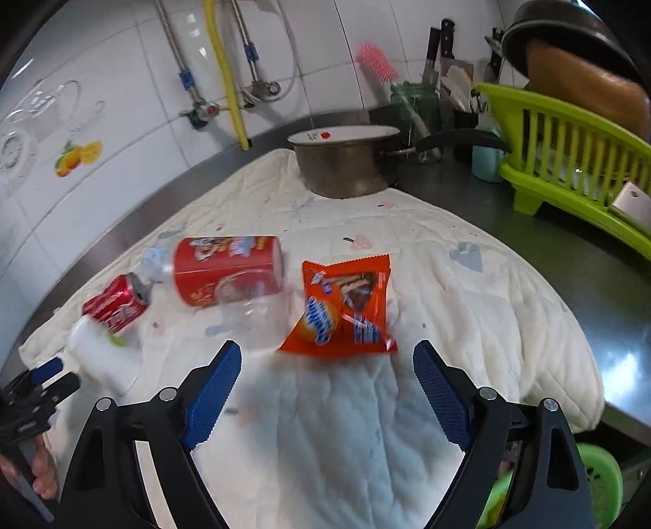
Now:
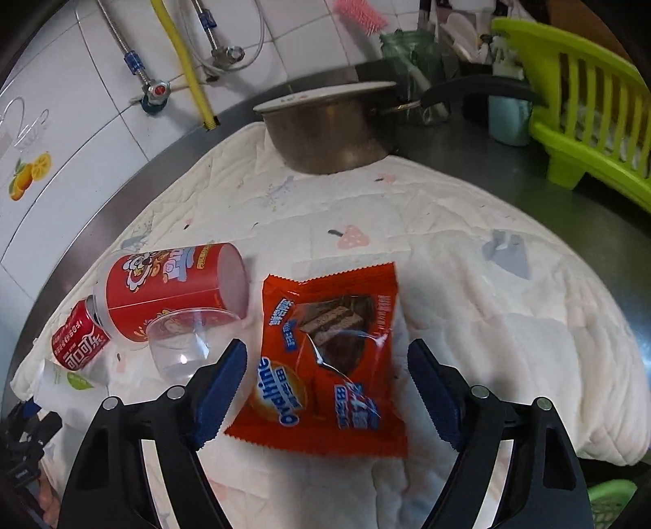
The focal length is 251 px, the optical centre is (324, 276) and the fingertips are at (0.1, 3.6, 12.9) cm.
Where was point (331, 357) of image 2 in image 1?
[350, 301]
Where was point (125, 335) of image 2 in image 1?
[182, 297]
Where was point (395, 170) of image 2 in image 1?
[393, 199]
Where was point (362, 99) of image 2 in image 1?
[373, 144]
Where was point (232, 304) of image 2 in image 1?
[278, 278]
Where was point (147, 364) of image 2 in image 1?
[190, 327]
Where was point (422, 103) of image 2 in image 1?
[418, 150]
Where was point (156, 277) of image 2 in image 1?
[222, 252]
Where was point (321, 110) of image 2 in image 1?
[341, 150]
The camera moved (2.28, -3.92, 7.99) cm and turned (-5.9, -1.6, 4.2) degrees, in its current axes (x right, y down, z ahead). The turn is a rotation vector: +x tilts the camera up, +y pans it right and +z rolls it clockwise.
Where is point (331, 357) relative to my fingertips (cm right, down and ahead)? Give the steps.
Match in image 1: (350, 301)
Lens distortion: small
Without the rotation = (350, 301) rotated by (5.9, 1.6, -4.2) degrees = (358, 273)
Shift in y = 273 - 357 = -84 px
Pixels from centre = 273 - 276 = -3 px
Depth = (focal length * move down - pixels from centre * move ahead) / shift = (251 * (-3.92) - (-3) * 7.99) / (-84) = (-983.92 - (-23.97)) / (-84) = -959.95 / (-84) = 11.4 cm
Right of the camera = (x - centre x) * depth / focal length = (331 - 324) * 11.4 / 251 = 0.3 cm
Down from the camera = (y - centre y) * depth / focal length = (357 - 276) * 11.4 / 251 = 3.7 cm
From the fingertips = (right, down, depth) - fingertips = (0.3, 3.7, 11.4) - (0.1, 3.6, 12.9) = (0.2, 0.1, -1.5) cm
Would closing now pinch that exact spot? yes
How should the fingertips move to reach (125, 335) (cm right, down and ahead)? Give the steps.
Match in image 1: (182, 297)
Lens distortion: too large to triangulate
Depth by eye: about 15.0 cm
Right of the camera: about -16.0 cm
Down from the camera: about 4.8 cm
From the fingertips = (right, down, depth) - fingertips = (-16.0, 4.8, 15.0) - (0.1, 3.6, 12.9) = (-16.1, 1.2, 2.1) cm
Would closing now pinch that exact spot? no
